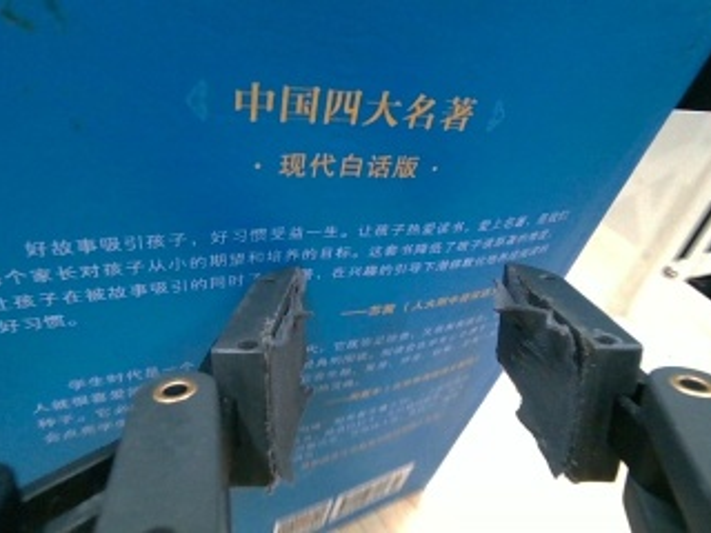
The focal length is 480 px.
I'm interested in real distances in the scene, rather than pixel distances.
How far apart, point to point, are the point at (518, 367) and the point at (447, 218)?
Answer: 0.046 m
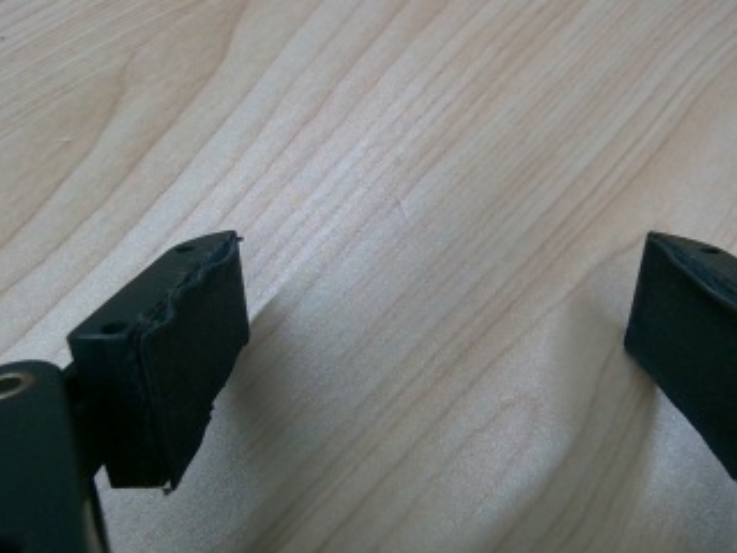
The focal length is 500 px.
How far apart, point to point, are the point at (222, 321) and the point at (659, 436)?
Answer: 0.082 m
